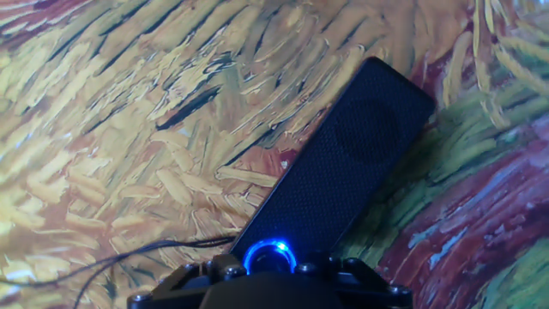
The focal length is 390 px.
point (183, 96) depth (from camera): 0.326 m
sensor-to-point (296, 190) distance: 0.263 m
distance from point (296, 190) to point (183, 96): 0.133 m
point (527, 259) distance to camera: 0.311 m
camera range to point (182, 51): 0.327 m
